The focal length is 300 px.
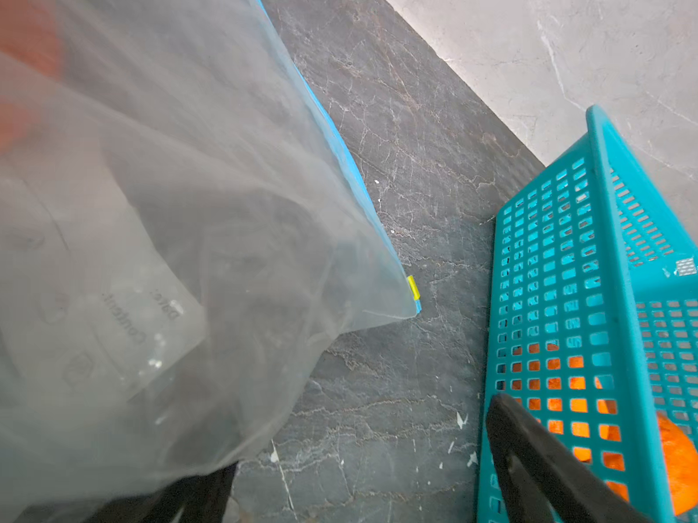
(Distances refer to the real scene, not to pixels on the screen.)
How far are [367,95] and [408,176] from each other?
7.1 cm

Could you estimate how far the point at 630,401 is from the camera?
0.418 ft

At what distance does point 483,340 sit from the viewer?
0.237m

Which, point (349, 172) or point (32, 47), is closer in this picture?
point (32, 47)

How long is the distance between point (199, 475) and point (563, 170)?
279 mm

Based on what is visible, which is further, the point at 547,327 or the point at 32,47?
the point at 547,327

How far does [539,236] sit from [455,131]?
5.35 inches

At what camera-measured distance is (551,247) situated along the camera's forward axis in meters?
0.206

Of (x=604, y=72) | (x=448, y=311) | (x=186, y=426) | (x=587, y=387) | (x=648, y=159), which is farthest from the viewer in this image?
(x=648, y=159)

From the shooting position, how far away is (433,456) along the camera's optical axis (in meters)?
0.185

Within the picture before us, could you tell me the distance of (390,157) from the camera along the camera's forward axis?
0.233 metres

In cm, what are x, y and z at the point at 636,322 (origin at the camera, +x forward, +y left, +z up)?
(13.8, -14.0, -2.8)

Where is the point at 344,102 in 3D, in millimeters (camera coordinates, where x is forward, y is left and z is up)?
(222, 3, 113)

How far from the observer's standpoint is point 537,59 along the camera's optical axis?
1.070 ft

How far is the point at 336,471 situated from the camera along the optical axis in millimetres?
154

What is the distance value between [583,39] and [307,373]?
1.372 feet

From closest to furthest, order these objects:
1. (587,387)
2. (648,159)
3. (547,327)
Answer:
1. (587,387)
2. (547,327)
3. (648,159)

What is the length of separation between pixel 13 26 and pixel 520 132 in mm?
483

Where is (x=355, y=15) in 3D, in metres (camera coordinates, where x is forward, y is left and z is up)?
(0.258, -0.007, 0.208)

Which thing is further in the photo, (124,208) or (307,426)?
(307,426)

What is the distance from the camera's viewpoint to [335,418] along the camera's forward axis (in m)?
0.160

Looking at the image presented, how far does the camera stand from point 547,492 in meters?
0.068

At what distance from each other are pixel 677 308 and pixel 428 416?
326 millimetres
